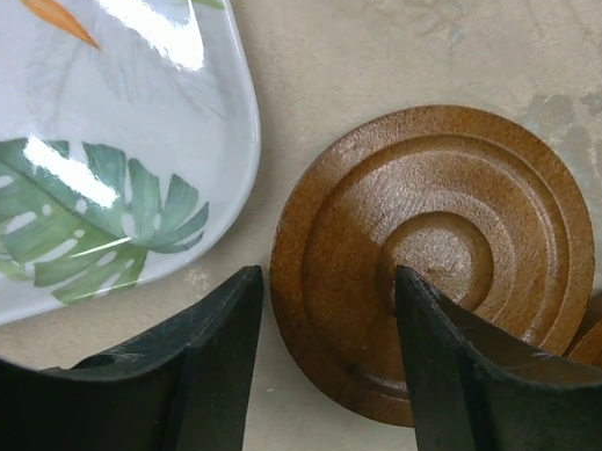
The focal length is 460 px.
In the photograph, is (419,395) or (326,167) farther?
(326,167)

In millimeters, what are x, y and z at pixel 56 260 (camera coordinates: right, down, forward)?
(-78, 11, 149)

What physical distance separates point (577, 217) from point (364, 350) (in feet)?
0.28

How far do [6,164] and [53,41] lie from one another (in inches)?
1.57

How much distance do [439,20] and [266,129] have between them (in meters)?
0.07

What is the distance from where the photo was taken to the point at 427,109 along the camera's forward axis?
0.464 feet

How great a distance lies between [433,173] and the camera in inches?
5.79

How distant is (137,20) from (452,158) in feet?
0.35

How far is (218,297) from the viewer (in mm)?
116

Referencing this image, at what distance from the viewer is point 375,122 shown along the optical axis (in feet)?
0.47

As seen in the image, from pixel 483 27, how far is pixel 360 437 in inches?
5.93

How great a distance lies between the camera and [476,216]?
0.15 meters

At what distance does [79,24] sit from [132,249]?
0.226 feet

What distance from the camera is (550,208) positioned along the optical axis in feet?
0.48

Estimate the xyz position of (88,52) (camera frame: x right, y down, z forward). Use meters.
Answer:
(-0.063, -0.051, 0.139)

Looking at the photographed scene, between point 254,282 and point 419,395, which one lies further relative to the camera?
point 254,282

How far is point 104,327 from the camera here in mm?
158

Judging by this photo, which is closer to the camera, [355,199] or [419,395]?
[419,395]

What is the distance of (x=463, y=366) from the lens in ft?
0.24

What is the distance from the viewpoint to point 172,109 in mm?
142

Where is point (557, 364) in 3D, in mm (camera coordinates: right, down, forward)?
(40, 22, 69)
